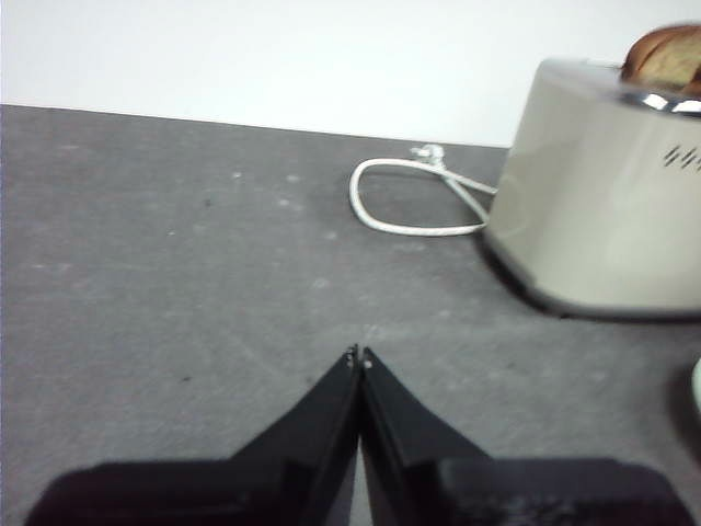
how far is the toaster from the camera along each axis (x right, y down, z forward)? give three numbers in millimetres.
[175, -29, 369]
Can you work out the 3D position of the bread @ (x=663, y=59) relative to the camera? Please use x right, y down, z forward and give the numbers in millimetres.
[236, -158, 386]
